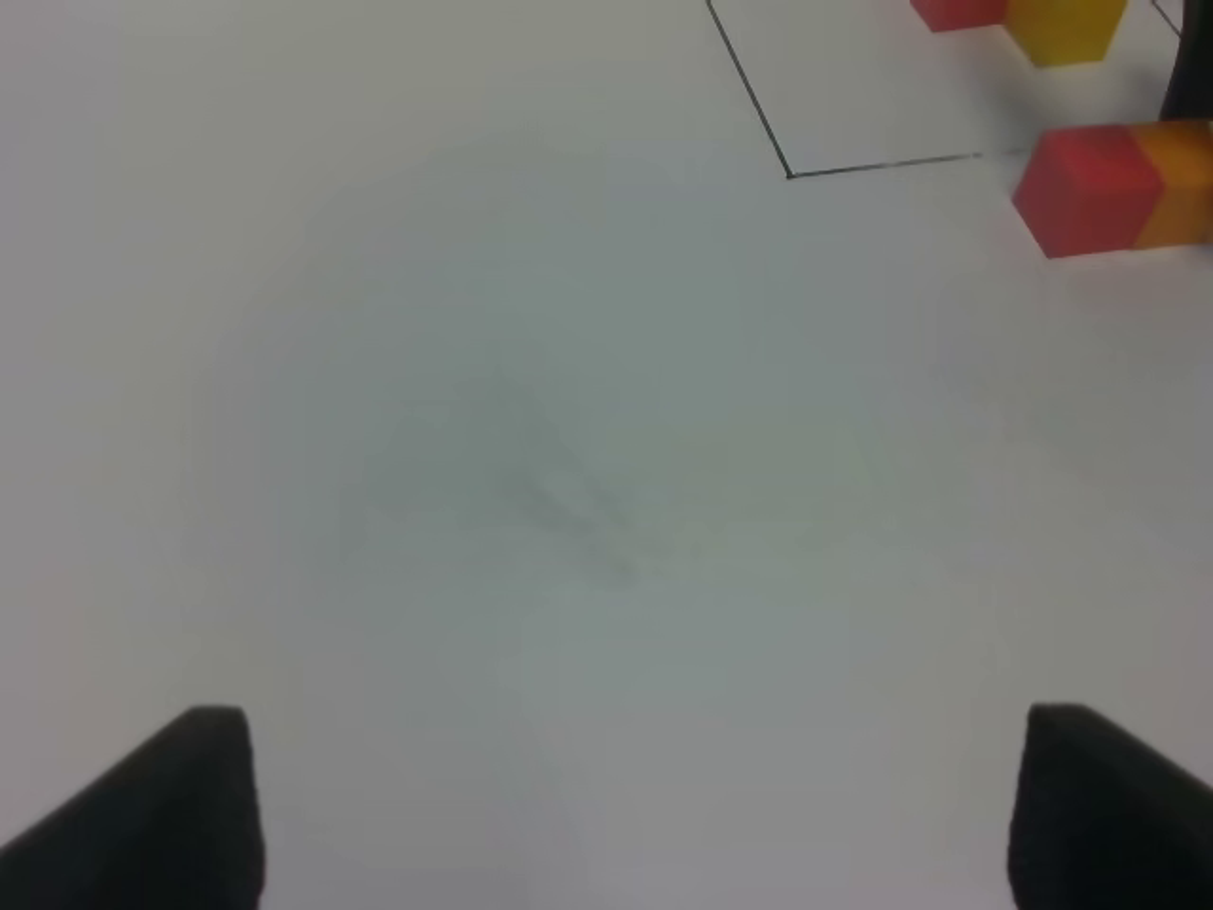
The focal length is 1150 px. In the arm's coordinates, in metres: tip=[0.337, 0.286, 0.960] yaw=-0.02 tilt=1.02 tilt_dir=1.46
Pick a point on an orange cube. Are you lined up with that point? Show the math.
Orange cube: pixel (1181, 181)
Spot straight below the gripper: below the picture
Error right in the picture ≈ 0.237 m
Error up in the picture ≈ 0.293 m
Picture right, in the arm's axes = (cos(yaw), sin(yaw)) = (cos(-0.02), sin(-0.02)) = (1.000, -0.020)
Picture up, in the arm's axes = (-sin(yaw), cos(yaw)) = (0.020, 1.000)
Move = error right × picture right + error up × picture up = 0.237 × (1.000, -0.020) + 0.293 × (0.020, 1.000) = (0.243, 0.288) m
Goal = tip + move = (0.337, 0.286) + (0.243, 0.288) = (0.580, 0.574) m
Distance to move = √(0.243² + 0.288²) = 0.377 m
Lined up (within 0.02 m)? 0.377 ≥ 0.02, so no
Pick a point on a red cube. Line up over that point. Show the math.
Red cube: pixel (1085, 186)
Spot straight below the gripper: below the picture
Error right in the picture ≈ 0.198 m
Error up in the picture ≈ 0.287 m
Picture right, in the arm's axes = (cos(yaw), sin(yaw)) = (cos(-0.02), sin(-0.02)) = (1.000, -0.020)
Picture up, in the arm's axes = (-sin(yaw), cos(yaw)) = (0.020, 1.000)
Move = error right × picture right + error up × picture up = 0.198 × (1.000, -0.020) + 0.287 × (0.020, 1.000) = (0.204, 0.283) m
Goal = tip + move = (0.337, 0.286) + (0.204, 0.283) = (0.541, 0.569) m
Distance to move = √(0.204² + 0.283²) = 0.349 m
Lined up already (within 0.02 m)? 0.349 ≥ 0.02, so no
